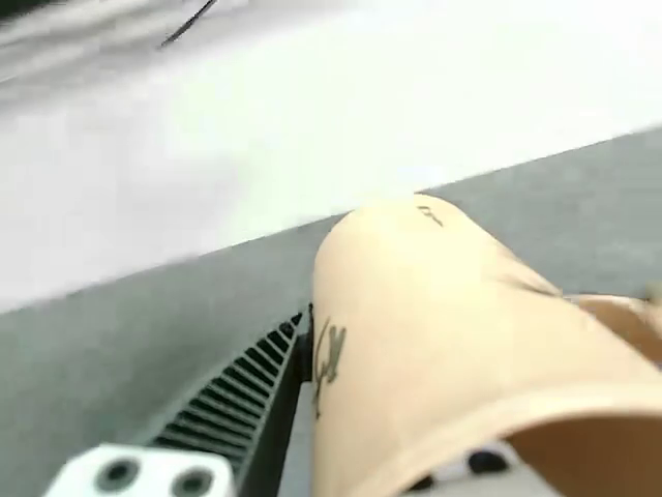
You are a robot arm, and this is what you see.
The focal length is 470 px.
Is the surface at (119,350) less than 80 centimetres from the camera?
Yes
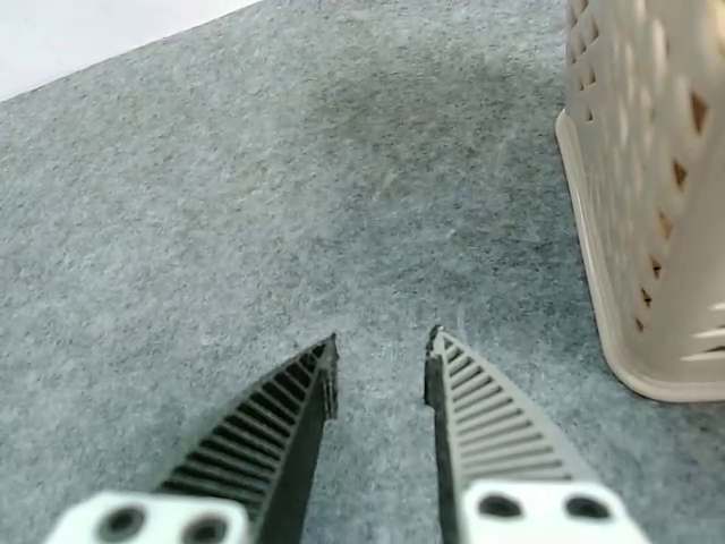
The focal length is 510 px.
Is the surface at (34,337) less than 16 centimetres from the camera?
No
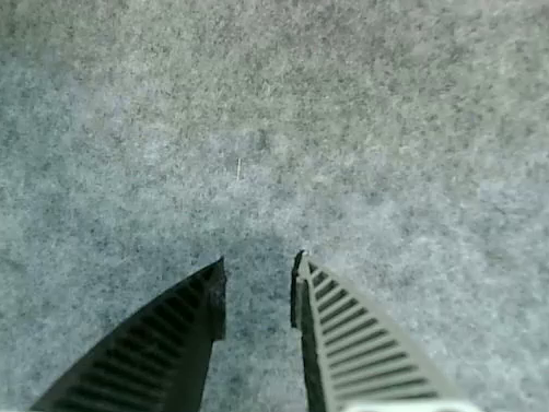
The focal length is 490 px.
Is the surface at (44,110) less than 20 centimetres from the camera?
Yes
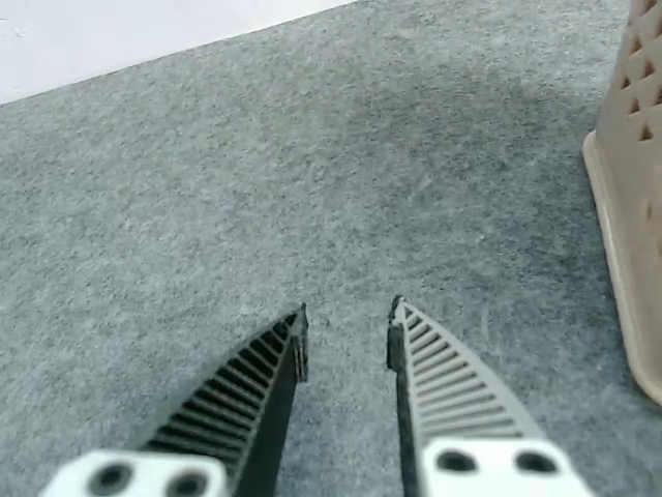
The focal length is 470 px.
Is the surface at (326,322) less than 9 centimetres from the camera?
No
